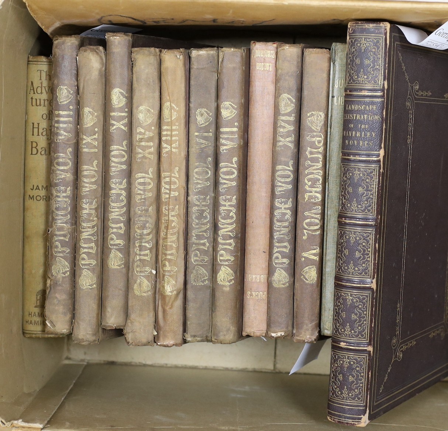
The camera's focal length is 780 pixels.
**Question:** Now find how far the book spine near (x=359, y=223) is from the brown leather book near (x=62, y=186).
[A] 0.279 metres
[B] 0.565 metres
[C] 0.138 metres
[D] 0.068 metres
**Answer:** A

**Question:** From the camera, how far is the brown leather book near (x=62, y=186)?
[A] 0.140 metres
[B] 0.738 metres
[C] 0.244 metres
[D] 0.424 metres
**Answer:** B

**Question:** What is the distance between the camera and point (x=96, y=283)?
[A] 1.382 metres
[B] 0.738 metres
[C] 2.589 metres
[D] 4.848 metres
**Answer:** B

